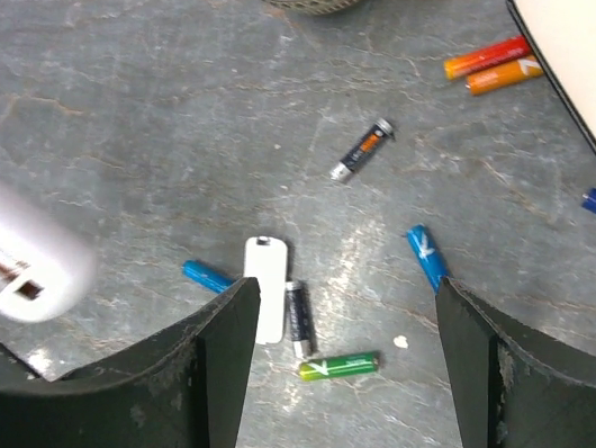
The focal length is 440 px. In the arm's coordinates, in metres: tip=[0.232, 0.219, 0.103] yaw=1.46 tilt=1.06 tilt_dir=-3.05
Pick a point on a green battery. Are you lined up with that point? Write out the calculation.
Green battery: at (362, 363)
Where the gripper would land, going straight down: (403, 290)
Offset right in the picture ≈ -0.020 m
Offset up in the picture ≈ -0.037 m
Picture right, in the arm's axes = (cos(yaw), sin(yaw)) = (cos(1.46), sin(1.46)) = (0.111, 0.994)
Picture up, in the arm's axes = (-sin(yaw), cos(yaw)) = (-0.994, 0.111)
Move = offset right × picture right + offset up × picture up = -0.020 × (0.111, 0.994) + (-0.037) × (-0.994, 0.111) = (0.035, -0.024) m
New position = tip + move = (0.232, 0.219) + (0.035, -0.024) = (0.267, 0.195) m
Length of the move = √(0.035² + (-0.024)²) = 0.042 m
Lined up (within 0.02 m)? 0.042 ≥ 0.02, so no
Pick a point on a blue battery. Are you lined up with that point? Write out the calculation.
Blue battery: at (433, 263)
Where the gripper would land, going straight down: (403, 290)
Offset right in the picture ≈ 0.019 m
Offset up in the picture ≈ 0.013 m
Picture right, in the arm's axes = (cos(yaw), sin(yaw)) = (cos(1.46), sin(1.46)) = (0.111, 0.994)
Picture up, in the arm's axes = (-sin(yaw), cos(yaw)) = (-0.994, 0.111)
Move = offset right × picture right + offset up × picture up = 0.019 × (0.111, 0.994) + 0.013 × (-0.994, 0.111) = (-0.011, 0.020) m
New position = tip + move = (0.232, 0.219) + (-0.011, 0.020) = (0.221, 0.239) m
Length of the move = √((-0.011)² + 0.020²) = 0.023 m
Lined up (within 0.02 m)? 0.023 ≥ 0.02, so no
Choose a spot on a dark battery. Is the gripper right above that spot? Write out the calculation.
Dark battery: at (298, 308)
Where the gripper would land, going straight down: (403, 290)
Offset right in the picture ≈ -0.057 m
Offset up in the picture ≈ -0.009 m
Picture right, in the arm's axes = (cos(yaw), sin(yaw)) = (cos(1.46), sin(1.46)) = (0.111, 0.994)
Picture up, in the arm's axes = (-sin(yaw), cos(yaw)) = (-0.994, 0.111)
Move = offset right × picture right + offset up × picture up = -0.057 × (0.111, 0.994) + (-0.009) × (-0.994, 0.111) = (0.003, -0.058) m
New position = tip + move = (0.232, 0.219) + (0.003, -0.058) = (0.235, 0.161) m
Length of the move = √(0.003² + (-0.058)²) = 0.058 m
Lined up (within 0.02 m)? 0.058 ≥ 0.02, so no
